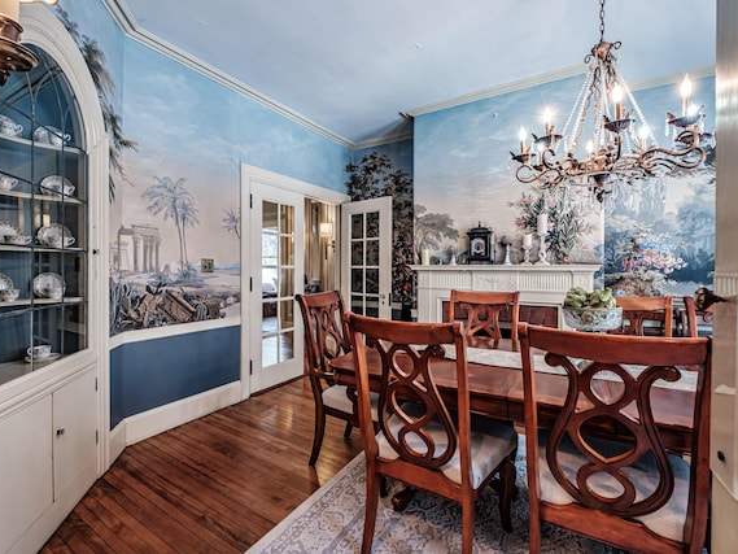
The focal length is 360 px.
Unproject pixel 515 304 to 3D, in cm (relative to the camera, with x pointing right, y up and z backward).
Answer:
(99, -18, -250)

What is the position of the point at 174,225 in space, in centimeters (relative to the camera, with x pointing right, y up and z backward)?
(-150, 40, -272)

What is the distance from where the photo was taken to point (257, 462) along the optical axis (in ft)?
7.39

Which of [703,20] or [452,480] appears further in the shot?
[703,20]

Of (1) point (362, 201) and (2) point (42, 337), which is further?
(1) point (362, 201)

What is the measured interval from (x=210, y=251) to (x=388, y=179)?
7.92ft

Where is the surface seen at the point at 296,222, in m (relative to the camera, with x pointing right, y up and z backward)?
(-0.80, 0.59, -3.91)

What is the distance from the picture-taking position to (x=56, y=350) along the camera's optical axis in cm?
174

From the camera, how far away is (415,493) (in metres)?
1.96

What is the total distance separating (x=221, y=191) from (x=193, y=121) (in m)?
0.57

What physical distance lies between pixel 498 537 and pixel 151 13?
11.9 ft

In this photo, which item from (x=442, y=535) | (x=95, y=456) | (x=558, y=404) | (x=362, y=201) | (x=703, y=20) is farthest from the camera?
(x=362, y=201)

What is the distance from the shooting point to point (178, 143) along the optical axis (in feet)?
8.99

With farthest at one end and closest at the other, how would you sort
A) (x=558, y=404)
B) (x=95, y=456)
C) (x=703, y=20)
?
(x=703, y=20) → (x=95, y=456) → (x=558, y=404)

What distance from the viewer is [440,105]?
3805 mm

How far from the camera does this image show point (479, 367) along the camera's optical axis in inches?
70.6

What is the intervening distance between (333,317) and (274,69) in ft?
7.26

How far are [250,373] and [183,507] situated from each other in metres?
1.61

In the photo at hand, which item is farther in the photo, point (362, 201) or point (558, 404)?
point (362, 201)

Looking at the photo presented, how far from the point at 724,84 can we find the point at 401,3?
233cm

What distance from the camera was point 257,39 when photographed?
267 centimetres

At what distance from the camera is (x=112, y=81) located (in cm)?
223

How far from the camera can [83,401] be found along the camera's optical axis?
1883 mm
